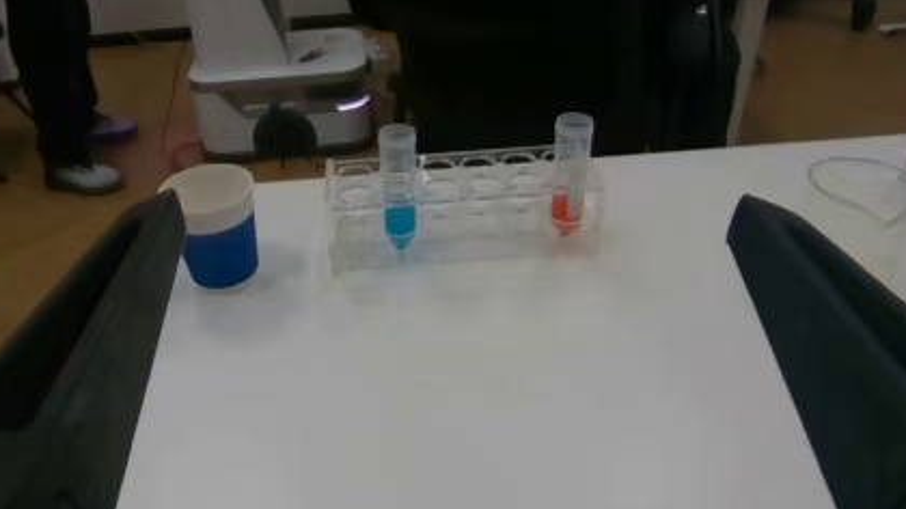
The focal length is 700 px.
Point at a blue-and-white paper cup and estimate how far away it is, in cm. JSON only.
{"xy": [210, 188], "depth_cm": 58.2}
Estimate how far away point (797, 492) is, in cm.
41.5
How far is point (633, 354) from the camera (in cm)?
51.5
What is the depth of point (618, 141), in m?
1.210
